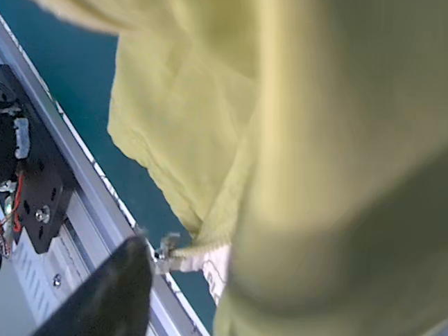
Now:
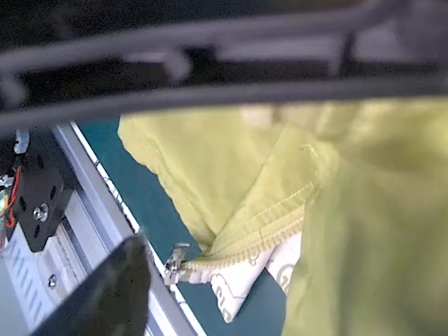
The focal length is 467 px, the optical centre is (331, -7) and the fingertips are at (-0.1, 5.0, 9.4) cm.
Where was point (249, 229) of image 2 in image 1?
[230, 212]
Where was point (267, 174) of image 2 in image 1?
[240, 155]
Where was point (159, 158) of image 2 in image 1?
[146, 151]
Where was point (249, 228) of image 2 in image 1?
[230, 211]
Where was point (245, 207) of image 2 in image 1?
[224, 190]
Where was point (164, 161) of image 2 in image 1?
[150, 153]
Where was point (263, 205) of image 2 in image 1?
[239, 185]
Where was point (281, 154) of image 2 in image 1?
[256, 135]
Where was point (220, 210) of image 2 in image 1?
[204, 196]
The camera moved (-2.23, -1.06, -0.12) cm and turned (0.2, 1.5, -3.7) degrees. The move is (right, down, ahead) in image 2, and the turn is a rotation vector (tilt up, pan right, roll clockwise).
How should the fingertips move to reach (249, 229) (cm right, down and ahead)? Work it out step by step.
Match in image 1: (230, 212)
Lens distortion: small
With the camera's turn undone = (230, 212) rotated by (-0.2, -1.5, 3.7) degrees = (203, 208)
Disparity in x = 203 - 249 = -46 px
Pixels from centre = 203 - 331 = -128 px
Depth = (focal length · move right - pixels from centre · move ahead) / disparity = (467 · (-2.23) - (-128) · (-0.12)) / (-46) = (-1041.41 - 15.36) / (-46) = -1056.77 / (-46) = 23.0 cm
Right of the camera ≈ -4.1 cm
Down from the camera ≈ 11.0 cm
From the fingertips = (right, down, depth) - fingertips = (-4.1, 11.0, 23.0) - (-0.1, 5.0, 9.4) = (-4.0, 6.0, 13.6) cm
If I closed now, would that point be between the fingertips? no
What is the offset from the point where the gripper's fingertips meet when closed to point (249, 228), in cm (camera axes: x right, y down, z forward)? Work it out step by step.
Match in image 1: (230, 211)
Lens distortion: small
With the camera's turn undone = (230, 211) rotated by (-0.2, -1.5, 3.7) degrees = (203, 207)
Disparity in x = 203 - 249 = -46 px
Pixels from centre = 203 - 331 = -128 px
Depth = (focal length · move right - pixels from centre · move ahead) / disparity = (467 · (-2.23) - (-128) · (-0.12)) / (-46) = (-1041.41 - 15.36) / (-46) = -1056.77 / (-46) = 23.0 cm
Right of the camera ≈ -4.1 cm
Down from the camera ≈ 10.9 cm
From the fingertips = (right, down, depth) - fingertips = (-4.1, 10.9, 23.0) - (-0.1, 5.0, 9.4) = (-4.0, 5.9, 13.6) cm
If I closed now, would that point be between the fingertips? no
